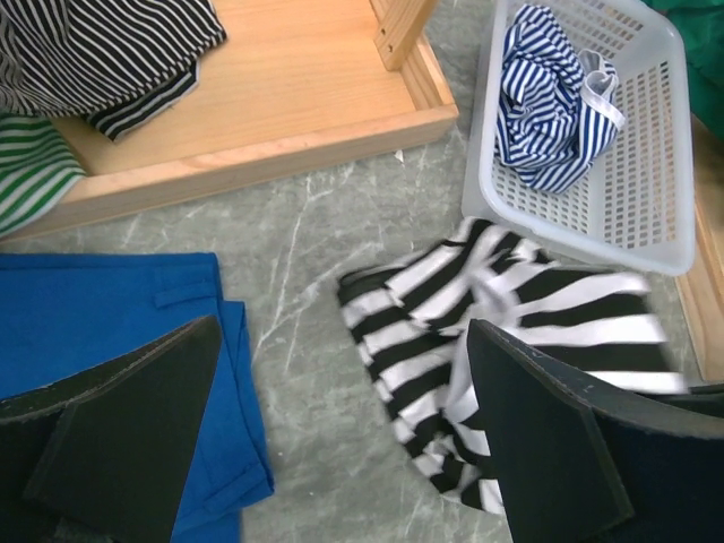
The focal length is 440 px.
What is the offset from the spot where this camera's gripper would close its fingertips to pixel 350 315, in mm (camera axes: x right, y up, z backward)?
(-4, -21, -274)

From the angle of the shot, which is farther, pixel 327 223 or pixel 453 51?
pixel 453 51

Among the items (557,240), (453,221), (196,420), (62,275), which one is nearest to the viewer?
(196,420)

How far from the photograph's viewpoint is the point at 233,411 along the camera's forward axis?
0.357 metres

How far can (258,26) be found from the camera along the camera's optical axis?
1.550ft

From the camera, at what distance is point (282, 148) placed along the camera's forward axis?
39.7cm

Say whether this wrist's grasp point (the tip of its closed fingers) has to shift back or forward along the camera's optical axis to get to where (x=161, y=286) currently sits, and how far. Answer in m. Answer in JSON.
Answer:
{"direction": "forward", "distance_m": 0.206}

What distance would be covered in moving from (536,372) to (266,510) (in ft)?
1.149

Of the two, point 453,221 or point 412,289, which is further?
point 453,221

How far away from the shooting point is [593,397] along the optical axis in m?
0.081

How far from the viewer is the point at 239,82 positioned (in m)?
0.450

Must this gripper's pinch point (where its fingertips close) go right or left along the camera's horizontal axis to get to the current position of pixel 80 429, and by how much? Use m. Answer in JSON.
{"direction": "left", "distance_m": 0.043}

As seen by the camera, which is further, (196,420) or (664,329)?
(664,329)

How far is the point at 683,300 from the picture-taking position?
586mm

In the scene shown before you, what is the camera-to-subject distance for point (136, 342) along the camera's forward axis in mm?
343

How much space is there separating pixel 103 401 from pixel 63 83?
35.2cm

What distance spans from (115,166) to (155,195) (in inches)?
2.15

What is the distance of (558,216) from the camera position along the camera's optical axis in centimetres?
54.4

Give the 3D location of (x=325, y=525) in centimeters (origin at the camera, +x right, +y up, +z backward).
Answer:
(-3.1, -21.9, -38.4)

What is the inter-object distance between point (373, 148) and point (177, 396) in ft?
1.290

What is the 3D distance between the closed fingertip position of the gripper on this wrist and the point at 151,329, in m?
0.256

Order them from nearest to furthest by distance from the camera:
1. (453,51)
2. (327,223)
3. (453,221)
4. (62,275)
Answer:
(62,275), (327,223), (453,221), (453,51)

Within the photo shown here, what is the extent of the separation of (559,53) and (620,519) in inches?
20.49

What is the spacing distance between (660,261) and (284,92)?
421 millimetres

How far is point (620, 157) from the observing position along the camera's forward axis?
564 millimetres

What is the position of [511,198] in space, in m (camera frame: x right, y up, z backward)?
(0.181, 0.091, -0.529)

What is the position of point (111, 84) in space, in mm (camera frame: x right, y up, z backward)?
(-214, 163, -376)
